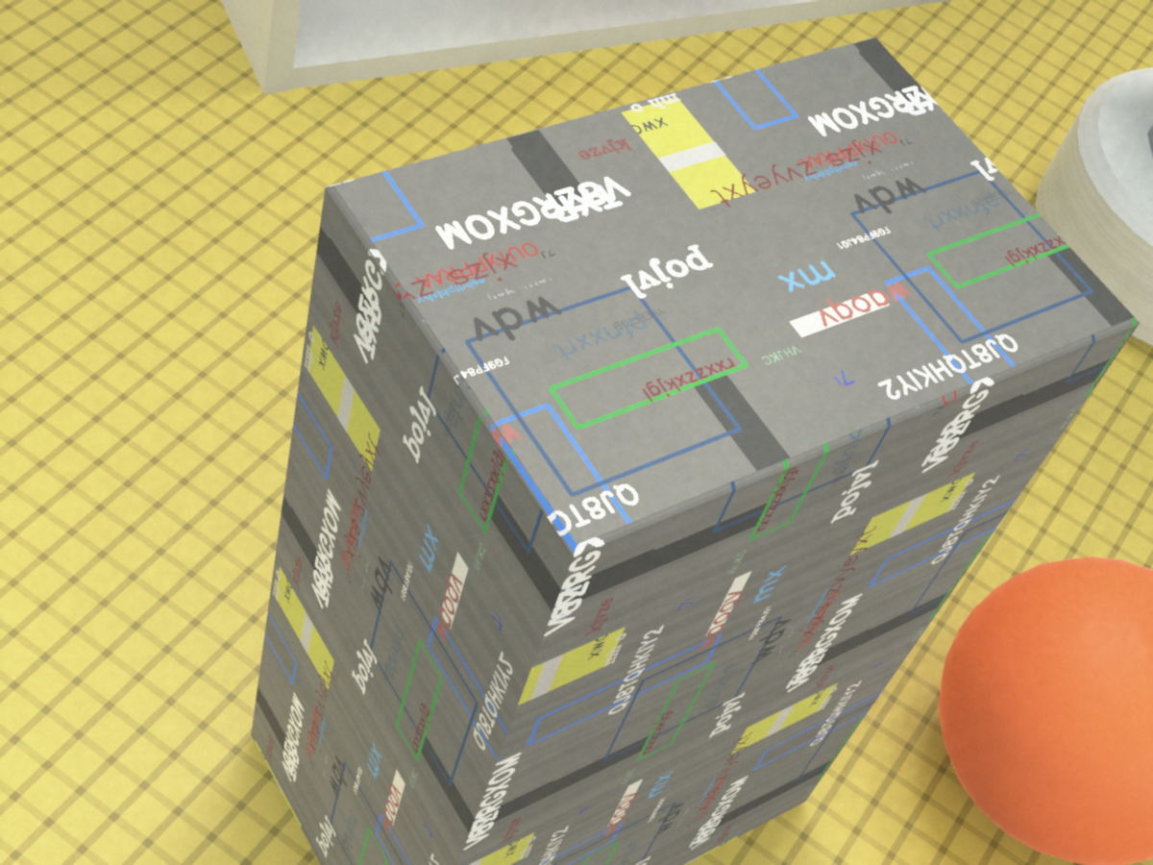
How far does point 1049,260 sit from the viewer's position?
24.6 centimetres

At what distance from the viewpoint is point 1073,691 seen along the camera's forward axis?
1.075 ft

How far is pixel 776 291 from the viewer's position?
9.09 inches

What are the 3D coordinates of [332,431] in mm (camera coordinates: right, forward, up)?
(-35, 252, 0)

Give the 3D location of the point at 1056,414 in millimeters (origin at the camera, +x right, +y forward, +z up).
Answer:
(69, 254, 3)

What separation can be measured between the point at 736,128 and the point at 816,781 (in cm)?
15.4

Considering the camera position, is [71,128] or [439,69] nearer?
[71,128]

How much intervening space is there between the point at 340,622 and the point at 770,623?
6.8 centimetres

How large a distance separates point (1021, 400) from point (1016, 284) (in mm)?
16

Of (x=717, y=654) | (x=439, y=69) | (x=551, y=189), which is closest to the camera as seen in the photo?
(x=551, y=189)

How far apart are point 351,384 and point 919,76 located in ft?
1.049

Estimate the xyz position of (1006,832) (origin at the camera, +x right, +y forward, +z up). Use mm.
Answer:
(86, 352, -80)

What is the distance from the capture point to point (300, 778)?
0.323 metres

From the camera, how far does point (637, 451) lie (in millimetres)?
210

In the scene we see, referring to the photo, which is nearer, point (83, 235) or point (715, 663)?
point (715, 663)

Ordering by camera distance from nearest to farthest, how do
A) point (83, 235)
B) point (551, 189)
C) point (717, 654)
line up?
point (551, 189) → point (717, 654) → point (83, 235)

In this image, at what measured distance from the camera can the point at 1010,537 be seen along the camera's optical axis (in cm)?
41.5

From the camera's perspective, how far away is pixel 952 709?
13.71 inches

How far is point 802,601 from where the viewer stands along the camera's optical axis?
0.257 m

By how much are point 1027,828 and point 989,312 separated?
142 mm

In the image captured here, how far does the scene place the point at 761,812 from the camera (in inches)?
13.61

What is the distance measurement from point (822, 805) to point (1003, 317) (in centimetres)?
15.4

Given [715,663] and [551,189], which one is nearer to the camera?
[551,189]
